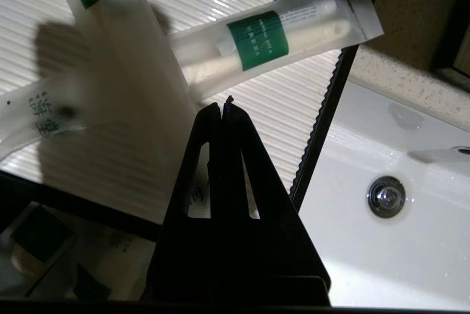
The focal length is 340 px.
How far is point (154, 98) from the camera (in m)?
0.177
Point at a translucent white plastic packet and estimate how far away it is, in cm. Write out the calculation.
Location: (320, 20)
Edge pixels: (264, 4), (286, 63)
Apparent span = √((286 - 264)² + (63 - 4)²) = 63 px
True span ≈ 3.8 cm
Distance from the camera = focal length × true span / apparent span = 340 × 3.8 / 63 = 20.5 cm
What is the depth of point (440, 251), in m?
0.477
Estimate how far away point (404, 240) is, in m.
0.469
